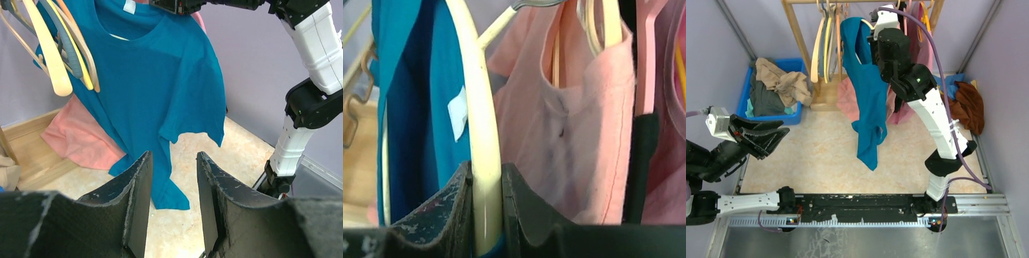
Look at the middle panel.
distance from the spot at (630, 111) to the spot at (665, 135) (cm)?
14 centimeters

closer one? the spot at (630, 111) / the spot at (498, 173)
The spot at (498, 173)

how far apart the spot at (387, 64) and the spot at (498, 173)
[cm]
16 centimeters

